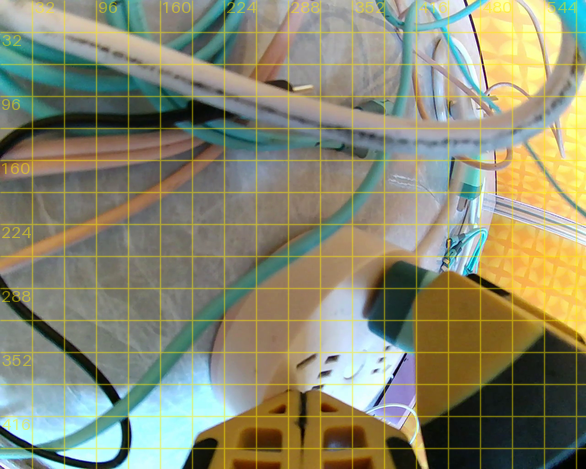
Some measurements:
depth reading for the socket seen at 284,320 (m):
0.086
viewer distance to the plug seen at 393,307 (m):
0.093
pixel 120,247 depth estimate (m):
0.067
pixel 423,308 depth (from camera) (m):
0.077
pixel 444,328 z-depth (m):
0.066
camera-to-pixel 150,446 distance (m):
0.088
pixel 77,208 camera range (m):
0.056
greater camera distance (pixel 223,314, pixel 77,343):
pixel 223,314
